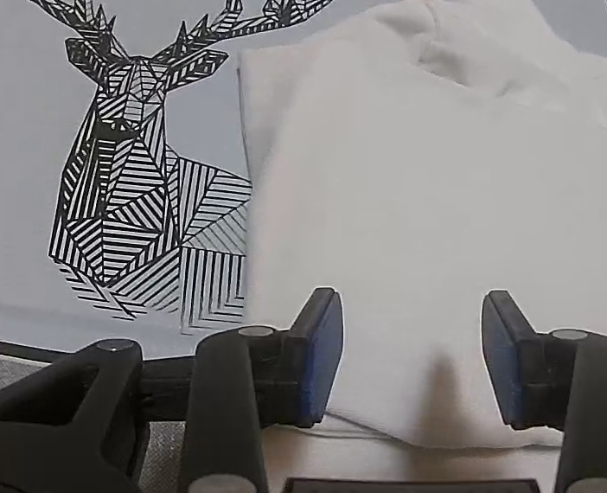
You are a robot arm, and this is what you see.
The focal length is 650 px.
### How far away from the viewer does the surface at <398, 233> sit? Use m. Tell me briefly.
Approximately 0.250 meters.

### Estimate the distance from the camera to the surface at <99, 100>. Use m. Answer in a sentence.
That's 0.269 meters.

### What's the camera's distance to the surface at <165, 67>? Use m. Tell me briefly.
0.279 meters or so.

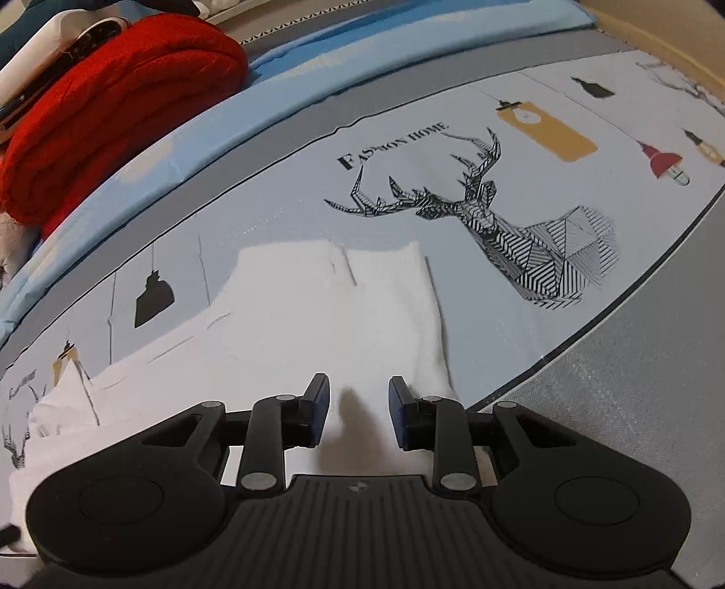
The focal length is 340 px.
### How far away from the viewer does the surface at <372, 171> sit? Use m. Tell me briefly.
Approximately 0.299 meters.

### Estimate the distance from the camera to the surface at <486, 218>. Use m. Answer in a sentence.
That's 0.242 meters.

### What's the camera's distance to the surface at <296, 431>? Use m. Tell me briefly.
0.093 meters or so.

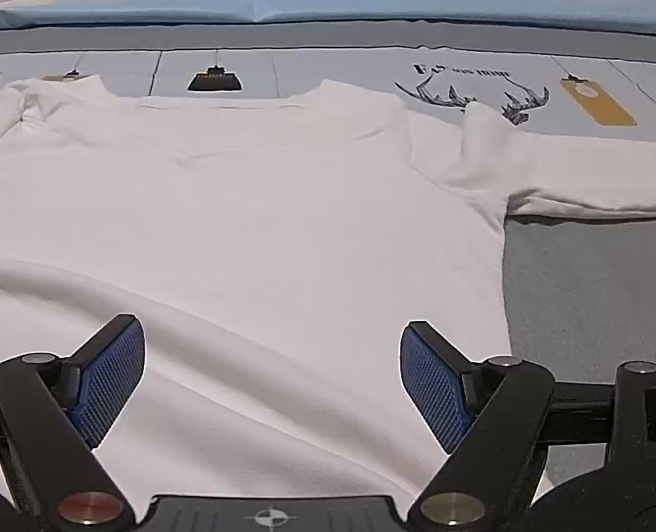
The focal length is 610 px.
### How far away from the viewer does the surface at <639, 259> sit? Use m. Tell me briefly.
Approximately 0.444 meters.

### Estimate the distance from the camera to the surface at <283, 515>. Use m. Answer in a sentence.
That's 0.058 meters.

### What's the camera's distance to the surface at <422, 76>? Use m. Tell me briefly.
0.665 meters or so.

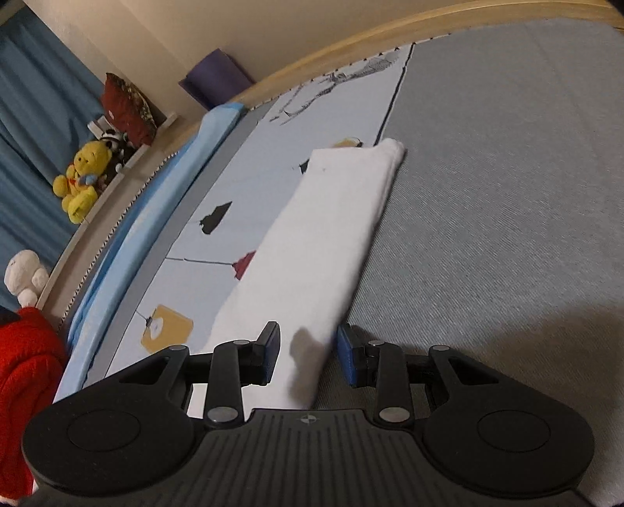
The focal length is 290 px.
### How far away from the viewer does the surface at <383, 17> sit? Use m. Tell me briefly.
Approximately 0.597 meters.

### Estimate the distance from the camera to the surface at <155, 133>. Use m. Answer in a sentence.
That's 1.033 meters.

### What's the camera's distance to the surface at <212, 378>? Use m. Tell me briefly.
0.070 meters or so.

